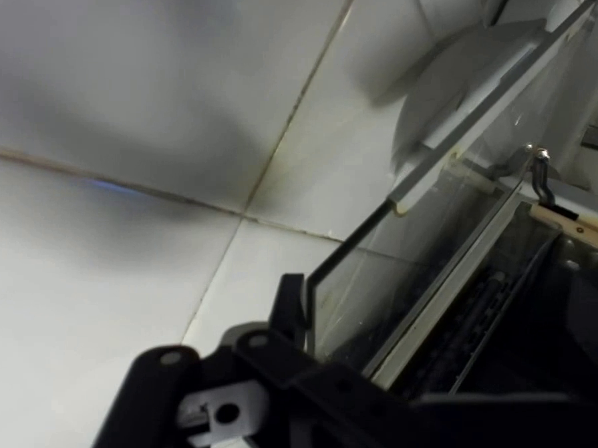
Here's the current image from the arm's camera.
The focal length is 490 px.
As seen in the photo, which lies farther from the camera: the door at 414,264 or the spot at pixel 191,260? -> The door at 414,264.
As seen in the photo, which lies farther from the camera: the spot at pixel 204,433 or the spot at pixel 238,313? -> The spot at pixel 238,313.
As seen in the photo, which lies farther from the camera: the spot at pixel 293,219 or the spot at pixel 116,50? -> The spot at pixel 293,219.
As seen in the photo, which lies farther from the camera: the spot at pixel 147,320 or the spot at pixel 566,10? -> The spot at pixel 566,10.
